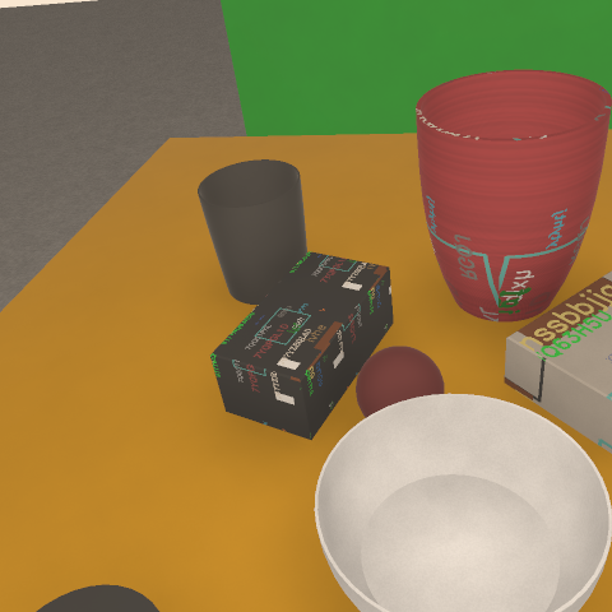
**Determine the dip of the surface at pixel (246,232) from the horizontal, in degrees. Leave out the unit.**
87

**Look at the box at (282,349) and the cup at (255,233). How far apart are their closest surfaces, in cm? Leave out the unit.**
1.6

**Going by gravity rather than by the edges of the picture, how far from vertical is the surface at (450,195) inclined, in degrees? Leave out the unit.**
2

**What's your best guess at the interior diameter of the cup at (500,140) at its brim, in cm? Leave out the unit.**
8.5

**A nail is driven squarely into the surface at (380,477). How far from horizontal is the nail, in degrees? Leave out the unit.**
34

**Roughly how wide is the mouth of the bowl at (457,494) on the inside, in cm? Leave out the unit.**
9.7

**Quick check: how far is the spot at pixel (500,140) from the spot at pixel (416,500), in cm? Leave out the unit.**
15.4

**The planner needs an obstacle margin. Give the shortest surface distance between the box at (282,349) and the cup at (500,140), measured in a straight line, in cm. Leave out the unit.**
2.7

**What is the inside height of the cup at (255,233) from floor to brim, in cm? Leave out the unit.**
6.1

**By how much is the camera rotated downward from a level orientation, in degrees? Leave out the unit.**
36

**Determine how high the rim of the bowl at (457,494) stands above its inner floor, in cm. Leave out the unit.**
3.3

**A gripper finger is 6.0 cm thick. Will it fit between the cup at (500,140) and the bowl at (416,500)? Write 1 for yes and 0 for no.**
1

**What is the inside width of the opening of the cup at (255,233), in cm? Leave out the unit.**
5.7

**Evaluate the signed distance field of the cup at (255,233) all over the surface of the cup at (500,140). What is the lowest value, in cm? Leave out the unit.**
6.9

